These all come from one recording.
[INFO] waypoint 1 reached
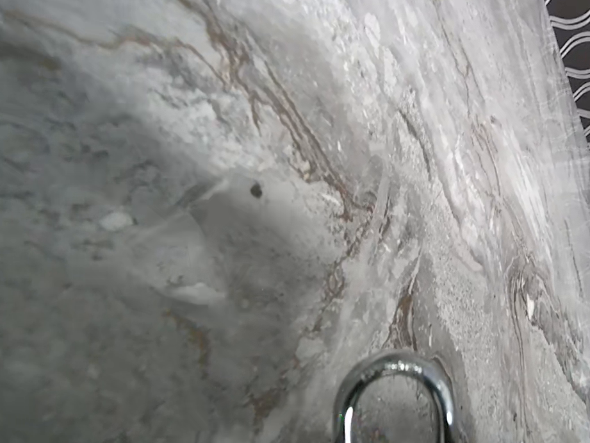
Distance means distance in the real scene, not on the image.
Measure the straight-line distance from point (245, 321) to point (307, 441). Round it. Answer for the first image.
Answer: The real-world distance between point (245, 321) and point (307, 441) is approximately 5 centimetres.
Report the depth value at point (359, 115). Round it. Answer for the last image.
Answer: From where the picture was taken, point (359, 115) is about 17 centimetres away.
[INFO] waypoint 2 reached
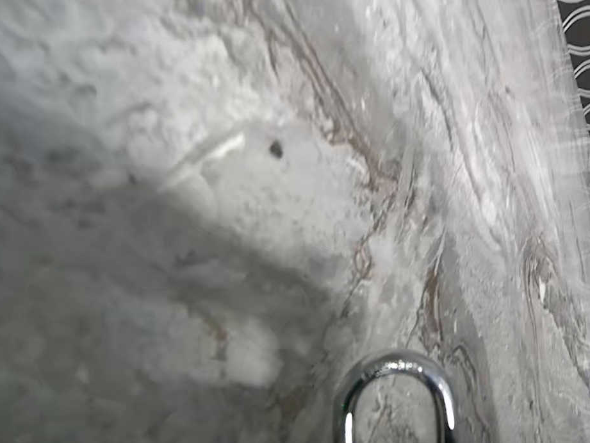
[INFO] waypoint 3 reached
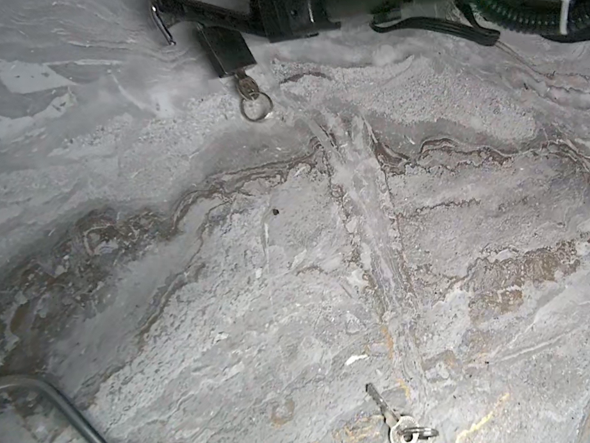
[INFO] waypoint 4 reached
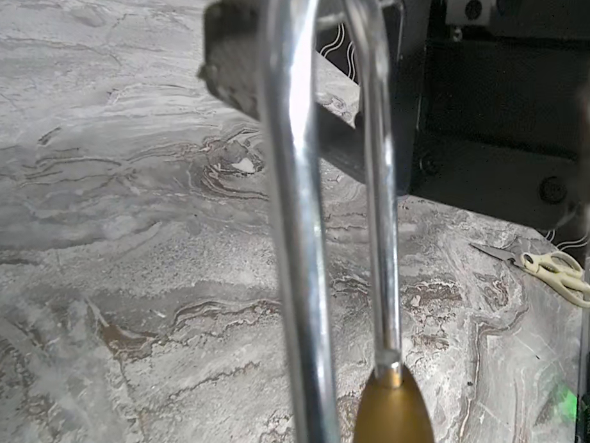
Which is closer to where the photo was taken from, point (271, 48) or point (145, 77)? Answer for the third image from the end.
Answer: Checking point (271, 48) against point (145, 77), the one with less depth is point (145, 77).
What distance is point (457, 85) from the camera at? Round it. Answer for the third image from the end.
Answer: Point (457, 85) appears at a camera distance of 20 centimetres.
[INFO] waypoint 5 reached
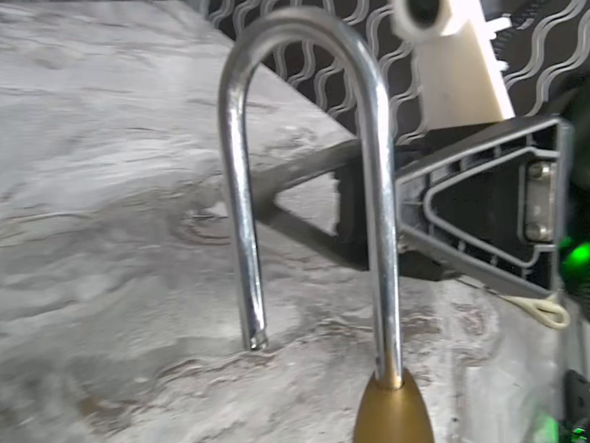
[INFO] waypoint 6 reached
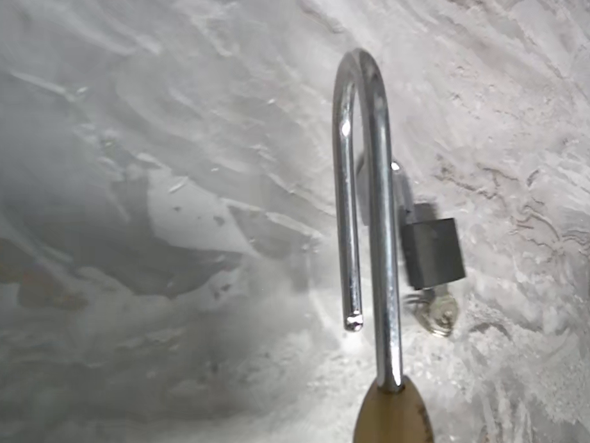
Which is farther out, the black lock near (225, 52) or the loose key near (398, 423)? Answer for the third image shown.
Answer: Depth comparison of the black lock near (225, 52) and the loose key near (398, 423): the farther is the black lock.
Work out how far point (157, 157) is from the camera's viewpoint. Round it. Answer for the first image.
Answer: From where the picture was taken, point (157, 157) is about 12 centimetres away.
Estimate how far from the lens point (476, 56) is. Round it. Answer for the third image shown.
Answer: Point (476, 56) is at a depth of 37 centimetres.
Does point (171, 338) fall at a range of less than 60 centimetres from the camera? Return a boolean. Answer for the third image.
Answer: True
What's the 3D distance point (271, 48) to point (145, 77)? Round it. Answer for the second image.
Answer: From point (271, 48) to point (145, 77) it is 4 centimetres.
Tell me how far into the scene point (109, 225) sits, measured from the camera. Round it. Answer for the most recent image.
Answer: As far as I can tell, point (109, 225) is 13 centimetres from the camera.
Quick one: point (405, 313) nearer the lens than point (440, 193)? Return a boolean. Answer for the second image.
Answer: True
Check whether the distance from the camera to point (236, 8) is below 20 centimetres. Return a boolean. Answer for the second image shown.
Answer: True
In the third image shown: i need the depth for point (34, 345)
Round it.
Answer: In camera coordinates, point (34, 345) has a depth of 25 centimetres.
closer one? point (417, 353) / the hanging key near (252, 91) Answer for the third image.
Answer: Measured from the camera, the closer of point (417, 353) and the hanging key near (252, 91) is point (417, 353).
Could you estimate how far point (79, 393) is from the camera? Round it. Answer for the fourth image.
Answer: The scene depth at point (79, 393) is 27 centimetres.
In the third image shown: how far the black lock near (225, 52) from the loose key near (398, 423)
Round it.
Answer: The actual distance between the black lock near (225, 52) and the loose key near (398, 423) is close to 26 centimetres.
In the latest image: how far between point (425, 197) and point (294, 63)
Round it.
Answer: distance from point (425, 197) to point (294, 63) is roughly 8 centimetres
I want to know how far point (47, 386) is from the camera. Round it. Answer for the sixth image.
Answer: The camera sees point (47, 386) at a depth of 12 centimetres.
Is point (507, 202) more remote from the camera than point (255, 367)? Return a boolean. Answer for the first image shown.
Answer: True
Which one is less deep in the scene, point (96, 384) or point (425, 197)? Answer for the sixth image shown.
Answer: Of the two, point (96, 384) and point (425, 197), the one nearest the camera is point (96, 384).
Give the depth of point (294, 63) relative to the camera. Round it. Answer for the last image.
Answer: Point (294, 63) lies at roughly 18 centimetres from the camera.
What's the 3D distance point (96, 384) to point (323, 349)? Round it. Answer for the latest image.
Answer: A straight line from point (96, 384) to point (323, 349) would be 7 centimetres long.
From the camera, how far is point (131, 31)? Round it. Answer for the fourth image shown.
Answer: Point (131, 31) sits 52 centimetres from the camera.
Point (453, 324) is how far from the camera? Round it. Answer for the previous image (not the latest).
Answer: The photo places point (453, 324) at a depth of 45 centimetres.
